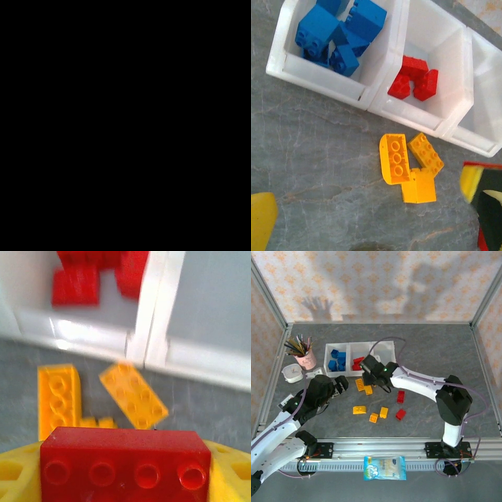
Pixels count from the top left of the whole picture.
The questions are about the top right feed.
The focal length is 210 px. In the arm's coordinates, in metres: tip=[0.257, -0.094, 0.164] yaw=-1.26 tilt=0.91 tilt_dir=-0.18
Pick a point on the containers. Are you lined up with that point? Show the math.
Containers: at (320, 78)
Spot straight below the gripper: (303, 197)
Offset right in the image: about -0.002 m
Offset up in the image: about 0.126 m
Image right, in the arm's axes = (cos(yaw), sin(yaw)) = (cos(-1.26), sin(-1.26)) = (0.306, -0.952)
Image up, in the arm's axes = (-sin(yaw), cos(yaw)) = (0.952, 0.306)
Move = offset right * image right + offset up * image up = -0.002 * (0.306, -0.952) + 0.126 * (0.952, 0.306) = (0.119, 0.040) m
Target = tip + move = (0.257, -0.094) + (0.119, 0.040) = (0.376, -0.054) m
Distance to move = sqrt(0.119^2 + 0.040^2) = 0.126 m
Lined up (within 0.02 m)? 0.126 >= 0.02, so no
